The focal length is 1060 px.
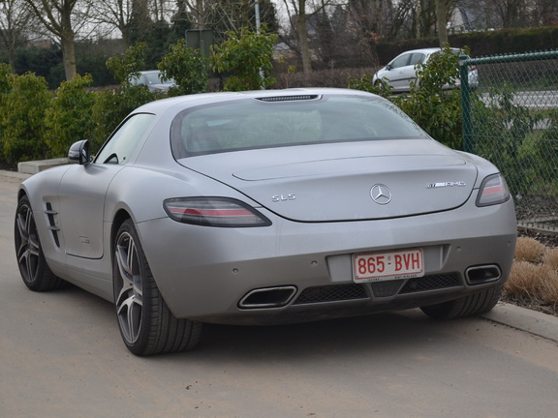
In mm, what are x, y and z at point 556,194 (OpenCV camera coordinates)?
(2278, -123, 8653)

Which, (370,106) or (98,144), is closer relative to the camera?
(370,106)

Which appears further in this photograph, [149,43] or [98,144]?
[149,43]

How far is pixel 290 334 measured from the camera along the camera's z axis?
579cm

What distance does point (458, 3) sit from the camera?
56079 mm

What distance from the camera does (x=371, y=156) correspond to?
207 inches

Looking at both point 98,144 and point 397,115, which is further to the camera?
point 98,144

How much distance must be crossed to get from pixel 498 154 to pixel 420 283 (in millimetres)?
4270

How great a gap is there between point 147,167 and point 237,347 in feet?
3.50

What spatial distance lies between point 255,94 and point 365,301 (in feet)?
5.72

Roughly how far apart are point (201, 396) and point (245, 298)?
0.50m

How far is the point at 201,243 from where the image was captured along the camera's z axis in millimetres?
4855

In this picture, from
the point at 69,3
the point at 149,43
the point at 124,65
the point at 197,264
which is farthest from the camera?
the point at 149,43

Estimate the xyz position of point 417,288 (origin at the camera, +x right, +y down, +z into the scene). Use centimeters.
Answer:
(67, 39, 509)

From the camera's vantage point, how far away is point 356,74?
1377 inches

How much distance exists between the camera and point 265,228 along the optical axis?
482cm

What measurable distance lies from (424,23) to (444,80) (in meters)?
42.4

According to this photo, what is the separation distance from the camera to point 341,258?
4.85m

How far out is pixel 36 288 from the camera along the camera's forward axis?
7.59 metres

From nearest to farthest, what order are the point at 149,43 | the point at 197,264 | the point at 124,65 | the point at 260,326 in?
the point at 197,264, the point at 260,326, the point at 124,65, the point at 149,43

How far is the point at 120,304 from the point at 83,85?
1364 centimetres

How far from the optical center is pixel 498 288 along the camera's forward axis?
574 centimetres

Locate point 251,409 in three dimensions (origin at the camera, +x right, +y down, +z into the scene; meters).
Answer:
(-0.12, 0.84, 4.44)
